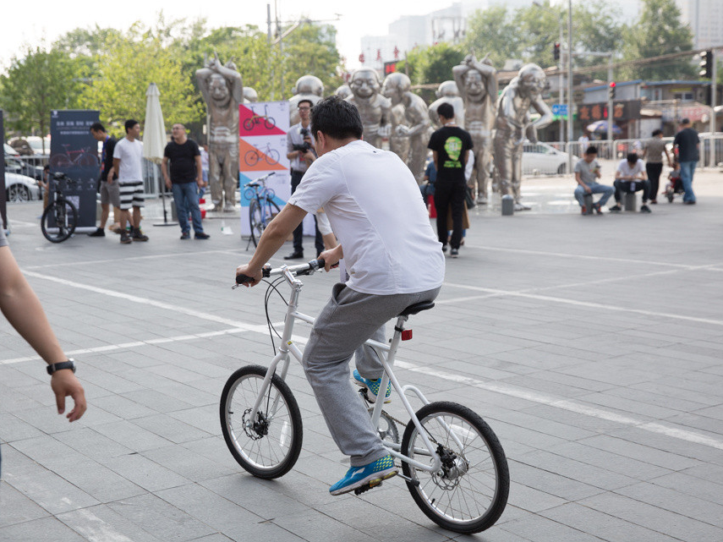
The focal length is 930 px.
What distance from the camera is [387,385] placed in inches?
149

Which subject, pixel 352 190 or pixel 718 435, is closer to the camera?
pixel 352 190

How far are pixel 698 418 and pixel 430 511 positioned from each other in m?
2.06

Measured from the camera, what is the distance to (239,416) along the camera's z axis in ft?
14.6

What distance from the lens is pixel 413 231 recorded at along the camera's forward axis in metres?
3.58

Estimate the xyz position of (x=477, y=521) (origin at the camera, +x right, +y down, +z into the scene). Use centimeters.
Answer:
(45, 97, 360)

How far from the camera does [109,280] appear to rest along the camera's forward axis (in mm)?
11073

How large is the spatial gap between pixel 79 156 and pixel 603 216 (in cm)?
1008

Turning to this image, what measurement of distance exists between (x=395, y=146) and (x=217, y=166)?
401cm

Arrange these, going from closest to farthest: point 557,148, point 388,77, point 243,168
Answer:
1. point 243,168
2. point 388,77
3. point 557,148

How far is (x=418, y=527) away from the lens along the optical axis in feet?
12.3

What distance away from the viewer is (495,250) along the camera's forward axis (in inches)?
518

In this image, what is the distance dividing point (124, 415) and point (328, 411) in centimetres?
213

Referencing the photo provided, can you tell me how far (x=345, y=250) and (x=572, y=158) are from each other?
3813 centimetres

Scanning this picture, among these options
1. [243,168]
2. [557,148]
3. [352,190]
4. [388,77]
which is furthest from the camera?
[557,148]

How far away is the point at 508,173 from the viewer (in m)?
20.6

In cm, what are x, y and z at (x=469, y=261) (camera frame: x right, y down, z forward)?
(140, -12, 1198)

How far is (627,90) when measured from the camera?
2841 inches

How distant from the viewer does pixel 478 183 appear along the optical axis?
71.4ft

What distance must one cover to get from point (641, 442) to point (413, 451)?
1537 millimetres

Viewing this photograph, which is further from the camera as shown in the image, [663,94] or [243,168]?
[663,94]

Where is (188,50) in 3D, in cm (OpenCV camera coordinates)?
(-1433, -1834, 7733)

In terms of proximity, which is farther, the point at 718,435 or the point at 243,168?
the point at 243,168
